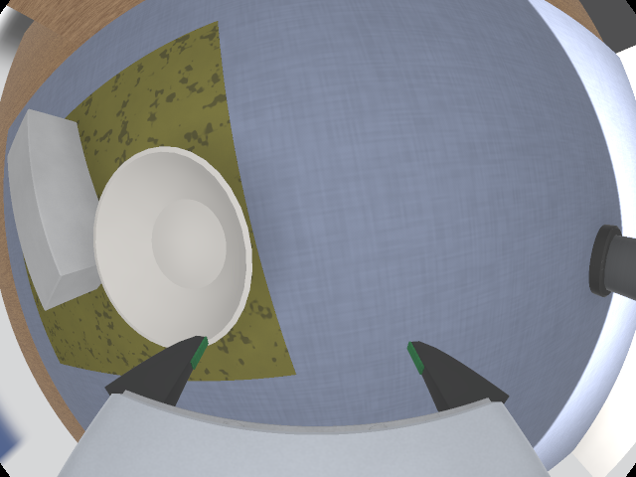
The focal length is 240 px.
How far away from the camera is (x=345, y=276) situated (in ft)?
0.502

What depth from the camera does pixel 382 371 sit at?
0.162m

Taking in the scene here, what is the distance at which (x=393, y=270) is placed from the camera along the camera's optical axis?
15.2 cm

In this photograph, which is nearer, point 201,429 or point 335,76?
point 201,429

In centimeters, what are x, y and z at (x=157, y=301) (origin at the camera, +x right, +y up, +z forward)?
(-11.2, -4.4, 13.9)

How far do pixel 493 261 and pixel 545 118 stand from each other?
15.2 cm

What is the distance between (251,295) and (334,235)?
68 mm

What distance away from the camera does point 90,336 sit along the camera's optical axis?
0.165 m

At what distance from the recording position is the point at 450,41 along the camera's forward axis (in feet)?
0.425

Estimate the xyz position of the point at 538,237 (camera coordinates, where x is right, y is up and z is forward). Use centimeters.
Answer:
(19.0, 0.1, 14.9)

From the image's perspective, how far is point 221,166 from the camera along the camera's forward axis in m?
0.145

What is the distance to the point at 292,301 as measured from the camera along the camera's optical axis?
0.156 meters

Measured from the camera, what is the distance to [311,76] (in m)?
0.137

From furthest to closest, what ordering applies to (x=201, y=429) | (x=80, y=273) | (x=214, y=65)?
1. (x=214, y=65)
2. (x=80, y=273)
3. (x=201, y=429)

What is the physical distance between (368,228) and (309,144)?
0.209ft

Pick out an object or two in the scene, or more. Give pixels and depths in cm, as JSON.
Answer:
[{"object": "block", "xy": [60, 208], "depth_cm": 10.2}, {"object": "bowl", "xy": [173, 246], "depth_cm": 14.7}]

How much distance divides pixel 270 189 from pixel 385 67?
0.118 m
